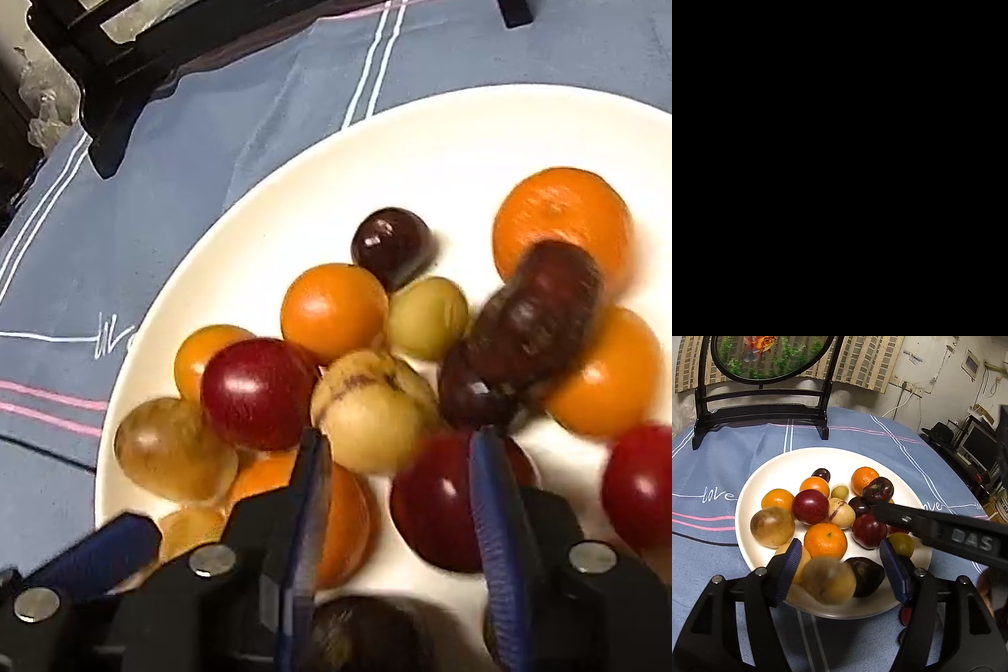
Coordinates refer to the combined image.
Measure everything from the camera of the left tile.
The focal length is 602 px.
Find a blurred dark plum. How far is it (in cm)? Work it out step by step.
Position in the image: (545, 311)
Endpoints: (490, 383), (591, 256)
Size in the image = sqrt((591 - 490)^2 + (383 - 256)^2) = 162 px
Real size: about 3.9 cm
Distance from the camera = focal length * real size / size in the image = 602 * 3.9 / 162 = 14.5 cm
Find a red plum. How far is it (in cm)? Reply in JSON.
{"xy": [445, 503], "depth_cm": 13.8}
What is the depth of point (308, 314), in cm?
19.7
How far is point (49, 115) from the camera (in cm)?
117.6
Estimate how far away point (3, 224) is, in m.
1.467
